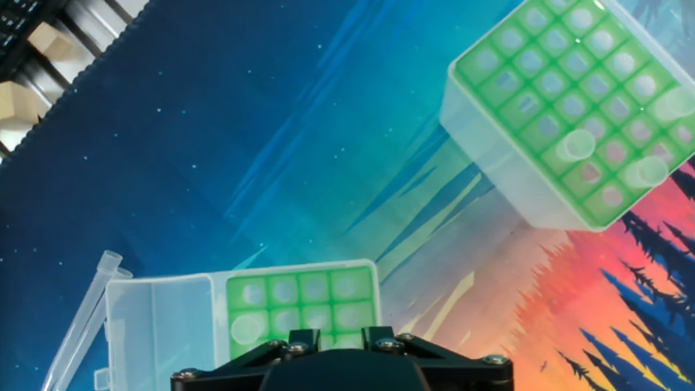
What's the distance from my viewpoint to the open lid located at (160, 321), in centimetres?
42.8 centimeters
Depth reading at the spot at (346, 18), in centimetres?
43.9 centimeters
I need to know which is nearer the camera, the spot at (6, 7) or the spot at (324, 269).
The spot at (324, 269)
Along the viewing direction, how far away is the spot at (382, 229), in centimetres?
42.2 centimeters
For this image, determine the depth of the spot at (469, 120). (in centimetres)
34.2 centimeters
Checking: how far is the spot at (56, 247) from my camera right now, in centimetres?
44.6 centimeters
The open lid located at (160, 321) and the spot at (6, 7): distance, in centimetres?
30.2 centimeters
